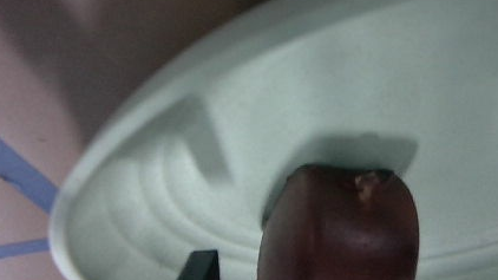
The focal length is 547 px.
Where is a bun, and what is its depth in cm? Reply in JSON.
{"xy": [339, 256], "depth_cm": 13.6}
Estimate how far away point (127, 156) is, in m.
0.123
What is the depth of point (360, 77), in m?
0.125
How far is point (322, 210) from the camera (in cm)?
13.8
